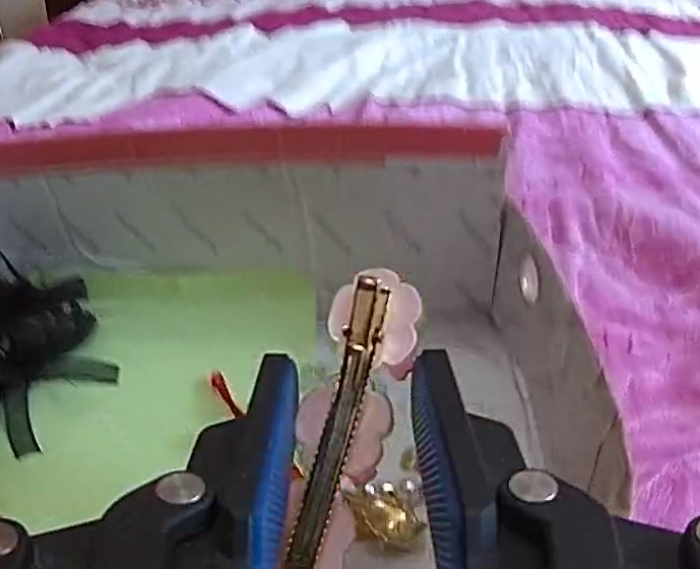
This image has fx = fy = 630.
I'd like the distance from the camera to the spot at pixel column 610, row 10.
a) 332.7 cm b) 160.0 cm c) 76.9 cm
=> c
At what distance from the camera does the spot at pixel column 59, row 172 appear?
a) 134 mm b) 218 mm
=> b
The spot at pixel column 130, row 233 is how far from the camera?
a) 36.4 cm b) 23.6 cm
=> b
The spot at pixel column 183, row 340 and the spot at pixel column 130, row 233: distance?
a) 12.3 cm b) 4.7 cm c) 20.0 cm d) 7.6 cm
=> b
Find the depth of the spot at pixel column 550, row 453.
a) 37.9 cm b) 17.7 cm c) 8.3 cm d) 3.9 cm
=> b
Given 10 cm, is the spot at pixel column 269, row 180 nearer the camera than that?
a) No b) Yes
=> a
